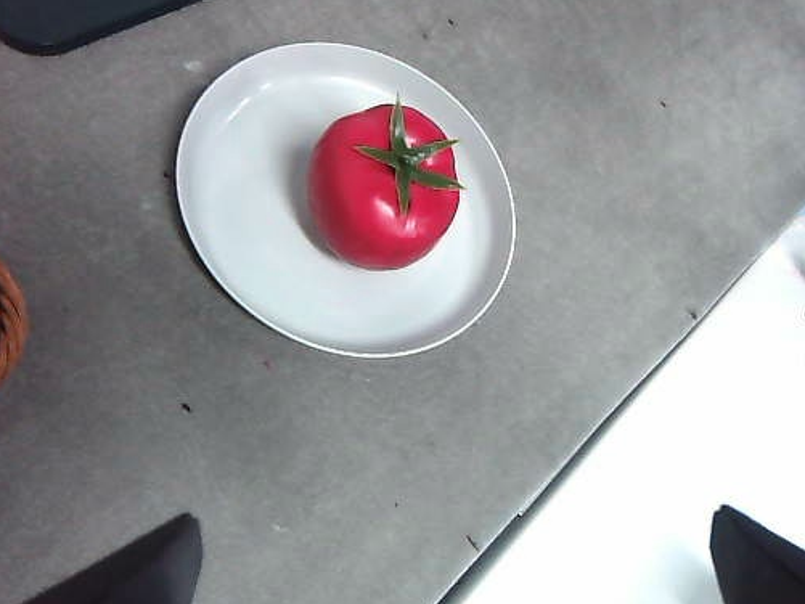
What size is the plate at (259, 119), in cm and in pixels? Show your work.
Actual size ≈ 18.9 cm
Edges: (198, 101), (493, 298)
Size in pixels = √((493 − 198)² + (298 − 101)²) = 355 px
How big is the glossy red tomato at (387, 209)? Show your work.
Actual size ≈ 7.9 cm
Edges: (369, 110), (398, 267)
Size in pixels = √((398 − 369)² + (267 − 110)²) = 160 px
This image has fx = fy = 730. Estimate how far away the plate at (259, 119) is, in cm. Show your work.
Distance = focal length × actual size / size in pixels = 730 × 18.9 / 355 = 38.9 cm
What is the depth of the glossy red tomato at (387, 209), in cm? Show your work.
Distance = focal length × actual size / size in pixels = 730 × 7.9 / 160 = 36.0 cm
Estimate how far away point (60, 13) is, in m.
0.373
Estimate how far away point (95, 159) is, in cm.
36.6
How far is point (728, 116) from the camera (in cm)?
55.8
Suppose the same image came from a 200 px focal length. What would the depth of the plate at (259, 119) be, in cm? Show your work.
Distance = focal length × actual size / size in pixels = 200 × 18.9 / 355 = 10.6 cm
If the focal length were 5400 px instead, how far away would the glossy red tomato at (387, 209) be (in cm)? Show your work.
Distance = focal length × actual size / size in pixels = 5400 × 7.9 / 160 = 266.6 cm
